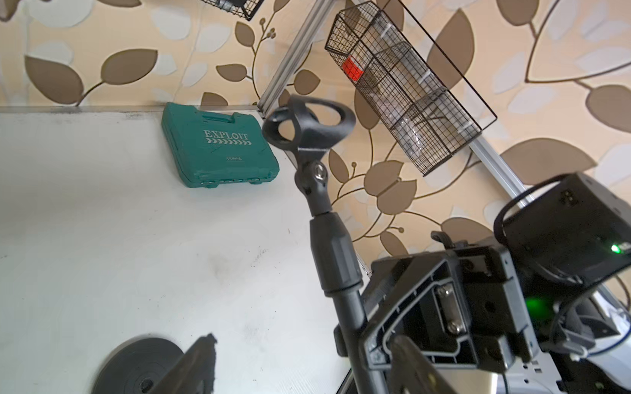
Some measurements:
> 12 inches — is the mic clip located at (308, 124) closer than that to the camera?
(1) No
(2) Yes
2
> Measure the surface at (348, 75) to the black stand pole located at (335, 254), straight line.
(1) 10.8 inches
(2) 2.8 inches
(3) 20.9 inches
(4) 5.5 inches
3
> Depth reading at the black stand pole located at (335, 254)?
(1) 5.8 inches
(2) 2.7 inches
1
